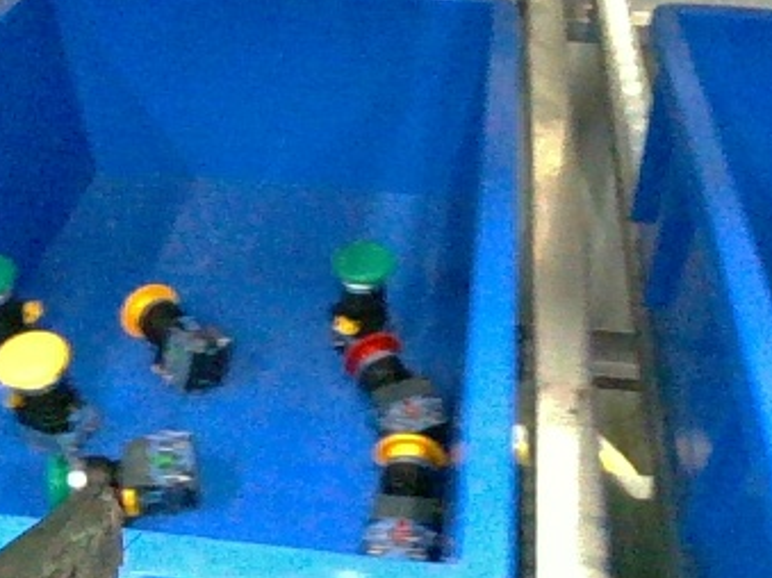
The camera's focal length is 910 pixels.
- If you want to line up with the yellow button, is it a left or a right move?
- Left.
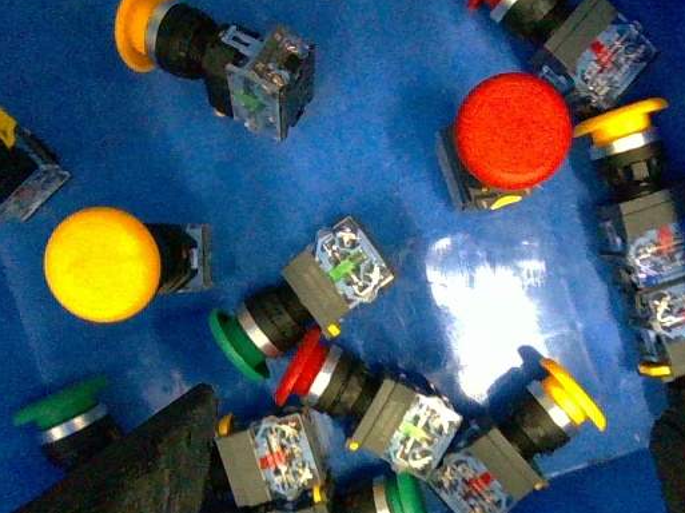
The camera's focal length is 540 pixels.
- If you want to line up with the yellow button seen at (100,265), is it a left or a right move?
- Left.
